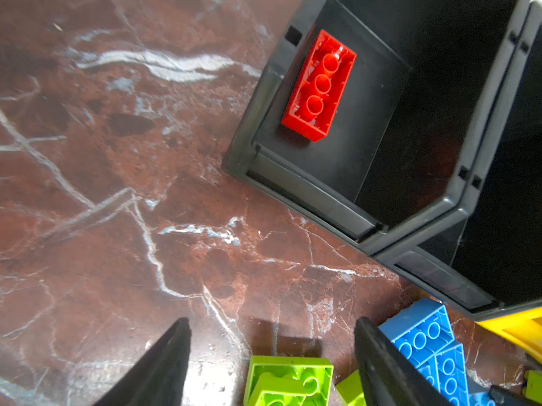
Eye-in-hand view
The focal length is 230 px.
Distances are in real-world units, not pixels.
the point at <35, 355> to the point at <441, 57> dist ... 13 inches
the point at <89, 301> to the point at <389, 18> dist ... 12 inches
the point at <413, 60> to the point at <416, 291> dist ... 8 inches
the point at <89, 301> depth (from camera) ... 6 inches
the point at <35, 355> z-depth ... 5 inches
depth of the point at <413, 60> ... 8 inches
